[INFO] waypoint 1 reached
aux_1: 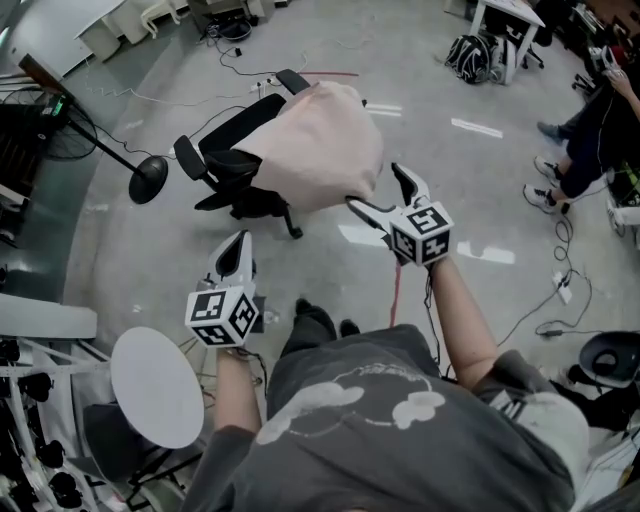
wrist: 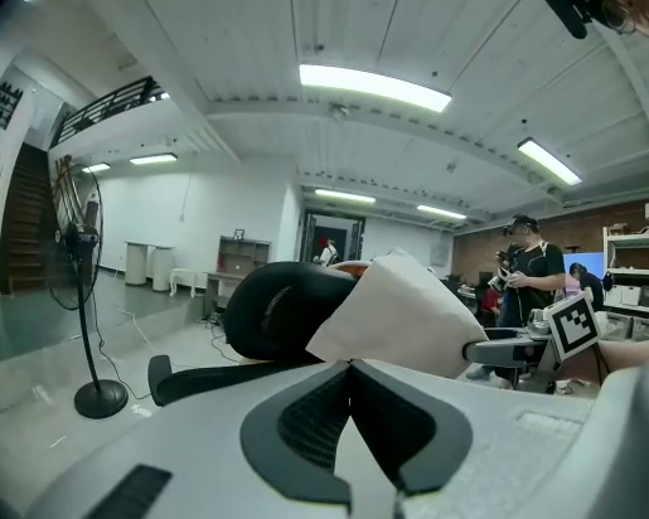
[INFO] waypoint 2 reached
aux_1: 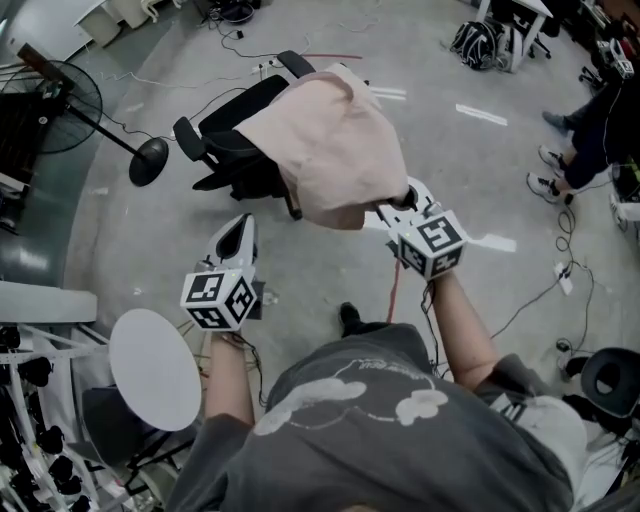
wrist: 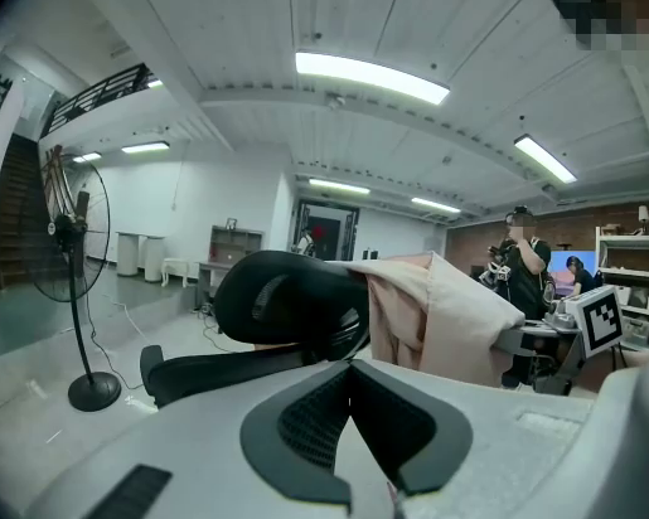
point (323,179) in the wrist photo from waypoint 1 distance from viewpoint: 13.2 feet
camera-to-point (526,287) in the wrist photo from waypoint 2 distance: 3.1 feet
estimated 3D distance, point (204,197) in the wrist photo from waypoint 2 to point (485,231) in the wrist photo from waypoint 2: 20.6 feet
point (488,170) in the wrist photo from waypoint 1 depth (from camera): 7.4 feet
